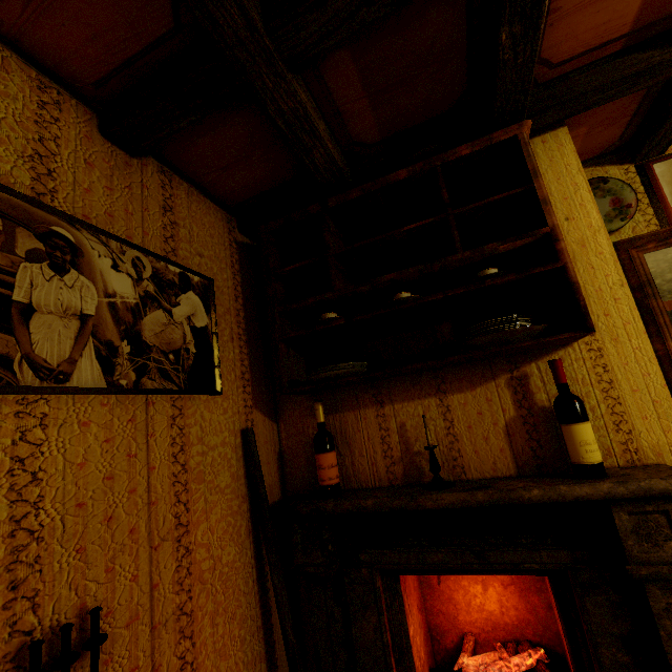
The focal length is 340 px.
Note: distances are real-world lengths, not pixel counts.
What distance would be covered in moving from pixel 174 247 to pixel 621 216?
2488 mm

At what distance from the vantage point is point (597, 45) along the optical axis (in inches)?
55.1

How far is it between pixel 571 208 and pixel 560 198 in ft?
0.24

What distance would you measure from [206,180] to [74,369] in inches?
47.5

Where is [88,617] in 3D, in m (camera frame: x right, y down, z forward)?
(-0.68, 0.77, 0.92)

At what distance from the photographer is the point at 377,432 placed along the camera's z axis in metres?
1.77

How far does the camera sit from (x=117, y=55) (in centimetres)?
116

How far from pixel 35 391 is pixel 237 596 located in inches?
45.3

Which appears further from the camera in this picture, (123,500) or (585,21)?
(585,21)

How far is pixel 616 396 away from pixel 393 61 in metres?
1.65

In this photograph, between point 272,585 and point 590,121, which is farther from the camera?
point 590,121

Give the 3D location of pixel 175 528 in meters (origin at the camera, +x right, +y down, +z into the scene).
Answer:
(-0.58, 0.70, 1.22)

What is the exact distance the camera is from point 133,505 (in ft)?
3.62

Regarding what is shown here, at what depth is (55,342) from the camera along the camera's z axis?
39.1 inches

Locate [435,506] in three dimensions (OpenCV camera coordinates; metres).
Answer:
(0.42, 0.72, 1.41)

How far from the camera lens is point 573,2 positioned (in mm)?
1225

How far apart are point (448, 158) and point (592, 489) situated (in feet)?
4.86

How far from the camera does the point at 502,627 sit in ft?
6.05

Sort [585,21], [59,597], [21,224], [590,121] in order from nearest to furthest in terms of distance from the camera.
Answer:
[59,597], [21,224], [585,21], [590,121]

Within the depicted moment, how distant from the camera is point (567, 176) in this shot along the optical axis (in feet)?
5.38

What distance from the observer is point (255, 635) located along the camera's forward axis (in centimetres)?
146

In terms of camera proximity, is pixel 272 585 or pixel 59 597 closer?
pixel 59 597

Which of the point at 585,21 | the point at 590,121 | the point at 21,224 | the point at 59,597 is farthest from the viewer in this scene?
the point at 590,121
